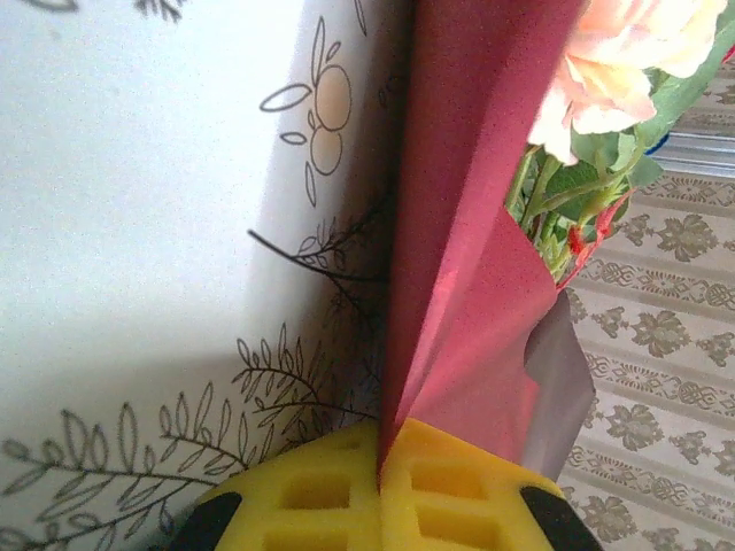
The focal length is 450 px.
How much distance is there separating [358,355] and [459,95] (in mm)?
54

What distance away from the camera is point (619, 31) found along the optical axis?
10.5cm

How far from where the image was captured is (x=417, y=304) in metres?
0.066

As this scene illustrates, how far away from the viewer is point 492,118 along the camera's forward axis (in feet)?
0.200

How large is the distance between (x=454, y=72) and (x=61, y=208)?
0.051m

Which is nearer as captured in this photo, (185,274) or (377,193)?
(185,274)

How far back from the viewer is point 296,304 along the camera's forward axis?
71 mm

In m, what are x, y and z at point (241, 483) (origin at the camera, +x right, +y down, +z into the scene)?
(-0.020, 0.031, 0.067)

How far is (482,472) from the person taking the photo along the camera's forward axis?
2.70 inches

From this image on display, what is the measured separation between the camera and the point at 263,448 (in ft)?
0.240

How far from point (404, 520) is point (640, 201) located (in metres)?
0.733

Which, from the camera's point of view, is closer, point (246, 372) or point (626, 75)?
point (246, 372)

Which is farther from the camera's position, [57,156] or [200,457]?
[200,457]

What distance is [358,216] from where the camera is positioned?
0.080 m

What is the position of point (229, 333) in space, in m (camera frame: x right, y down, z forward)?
(-0.019, 0.008, 0.061)

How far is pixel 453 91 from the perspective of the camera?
62 mm

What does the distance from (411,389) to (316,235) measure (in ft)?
0.092

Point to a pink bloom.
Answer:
(620, 59)
